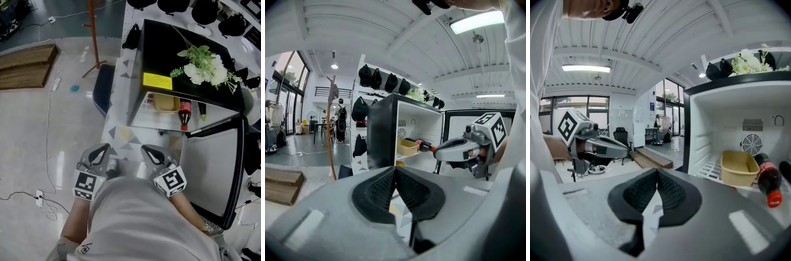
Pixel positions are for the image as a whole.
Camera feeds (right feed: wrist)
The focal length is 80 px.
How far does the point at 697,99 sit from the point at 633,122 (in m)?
3.280

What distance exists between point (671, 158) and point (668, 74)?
2398 mm

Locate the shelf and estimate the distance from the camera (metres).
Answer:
(710, 171), 0.227 metres

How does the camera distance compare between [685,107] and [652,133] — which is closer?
[685,107]

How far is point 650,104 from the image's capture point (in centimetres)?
400.8

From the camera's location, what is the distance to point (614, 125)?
2622 mm

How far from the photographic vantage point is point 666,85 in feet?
16.062

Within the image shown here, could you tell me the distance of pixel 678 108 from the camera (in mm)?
5555

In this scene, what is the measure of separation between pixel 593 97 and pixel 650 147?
329.0 centimetres

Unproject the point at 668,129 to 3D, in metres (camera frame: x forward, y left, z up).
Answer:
(4.504, -0.464, 0.044)

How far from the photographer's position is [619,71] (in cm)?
190.4

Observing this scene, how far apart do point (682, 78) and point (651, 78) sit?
3413 mm

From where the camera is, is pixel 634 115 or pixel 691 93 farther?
pixel 634 115

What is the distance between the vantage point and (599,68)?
119.6cm

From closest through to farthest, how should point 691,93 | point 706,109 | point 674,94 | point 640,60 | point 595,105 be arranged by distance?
point 691,93 → point 706,109 → point 640,60 → point 595,105 → point 674,94

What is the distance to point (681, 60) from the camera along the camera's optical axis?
150.5 cm

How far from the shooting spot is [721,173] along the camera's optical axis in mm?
174

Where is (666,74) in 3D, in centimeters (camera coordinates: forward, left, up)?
(198.7, -18.6, 167.2)
